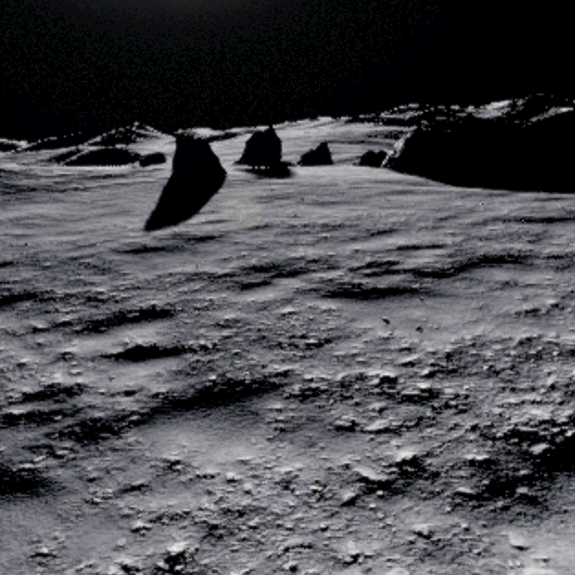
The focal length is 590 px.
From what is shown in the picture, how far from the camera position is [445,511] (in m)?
2.71

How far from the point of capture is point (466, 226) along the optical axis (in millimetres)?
8756

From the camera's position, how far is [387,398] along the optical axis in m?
3.84

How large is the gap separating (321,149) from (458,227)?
2582cm

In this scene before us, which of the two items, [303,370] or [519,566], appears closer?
[519,566]

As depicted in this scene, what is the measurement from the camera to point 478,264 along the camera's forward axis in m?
6.73

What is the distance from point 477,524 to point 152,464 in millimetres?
1758

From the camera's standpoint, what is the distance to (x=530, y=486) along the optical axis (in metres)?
2.86

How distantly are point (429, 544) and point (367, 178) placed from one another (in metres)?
14.3

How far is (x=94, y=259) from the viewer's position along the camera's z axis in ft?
28.2

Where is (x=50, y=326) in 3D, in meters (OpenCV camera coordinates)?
(-2.41, 0.41, 5.81)

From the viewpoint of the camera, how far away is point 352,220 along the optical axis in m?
9.71

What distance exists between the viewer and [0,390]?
4407mm

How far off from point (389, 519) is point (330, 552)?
13.7 inches

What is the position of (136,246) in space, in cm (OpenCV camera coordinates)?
(-239, -62, 917)

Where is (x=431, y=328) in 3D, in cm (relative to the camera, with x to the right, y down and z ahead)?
(120, 36, 497)

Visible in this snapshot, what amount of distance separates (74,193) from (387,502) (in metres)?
15.3

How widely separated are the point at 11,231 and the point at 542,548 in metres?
11.3

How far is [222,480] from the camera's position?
10.1 feet

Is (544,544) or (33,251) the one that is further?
(33,251)

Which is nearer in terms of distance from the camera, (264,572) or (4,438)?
(264,572)

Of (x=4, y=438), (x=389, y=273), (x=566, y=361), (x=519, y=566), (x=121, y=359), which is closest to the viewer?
(x=519, y=566)

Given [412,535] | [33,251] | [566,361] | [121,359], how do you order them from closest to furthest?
[412,535] → [566,361] → [121,359] → [33,251]
